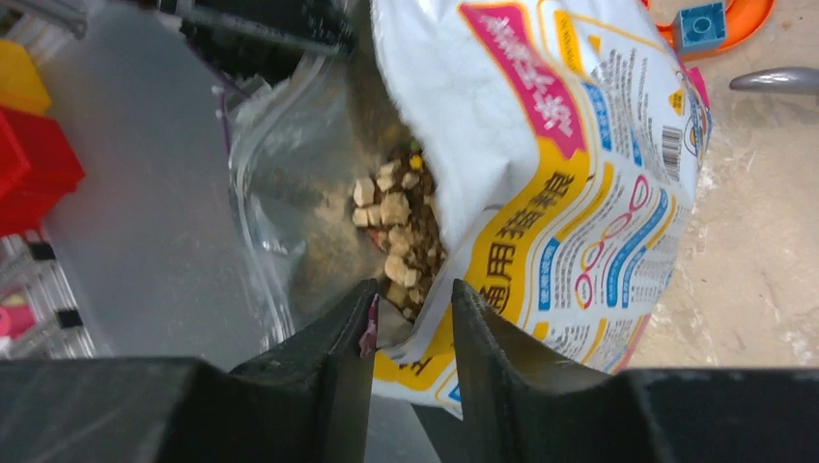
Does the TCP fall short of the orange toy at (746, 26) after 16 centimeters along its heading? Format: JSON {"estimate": true}
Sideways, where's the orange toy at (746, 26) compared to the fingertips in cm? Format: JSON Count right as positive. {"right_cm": 28.1}
